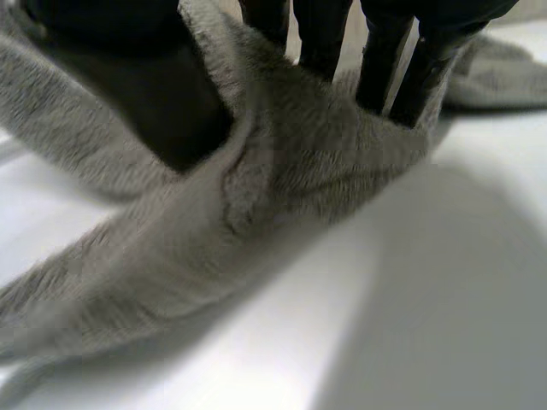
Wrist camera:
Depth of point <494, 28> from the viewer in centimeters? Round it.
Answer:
about 50 centimetres
